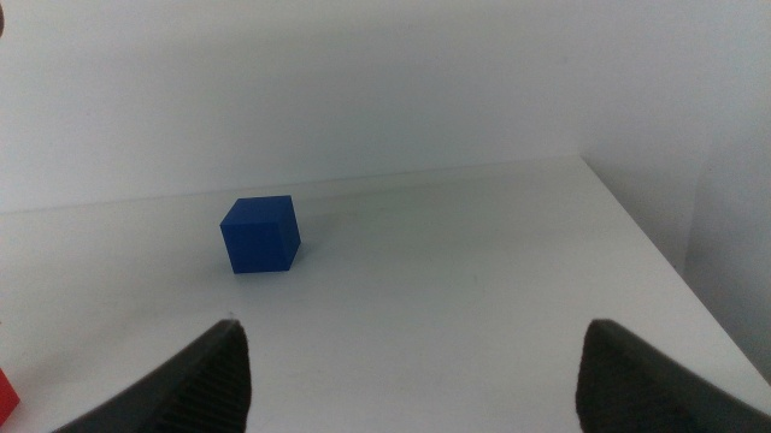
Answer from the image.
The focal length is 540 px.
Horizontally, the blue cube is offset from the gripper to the left.
